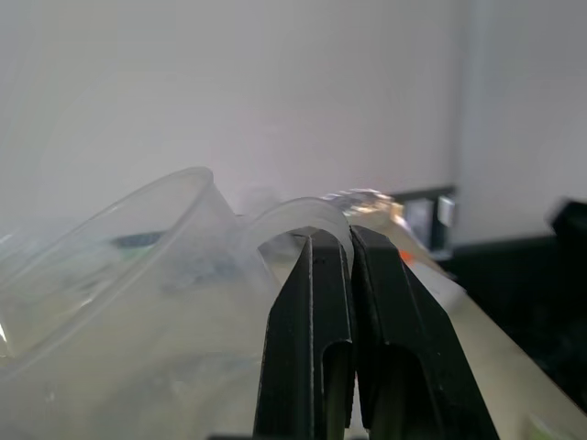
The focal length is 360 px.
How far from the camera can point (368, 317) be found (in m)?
0.065

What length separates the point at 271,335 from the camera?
0.062 metres

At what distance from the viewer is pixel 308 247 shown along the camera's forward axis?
0.079 metres

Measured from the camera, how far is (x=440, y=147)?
2.828 ft

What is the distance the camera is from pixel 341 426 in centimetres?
6.4

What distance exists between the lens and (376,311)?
0.063m

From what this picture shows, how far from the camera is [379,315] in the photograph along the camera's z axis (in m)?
0.062
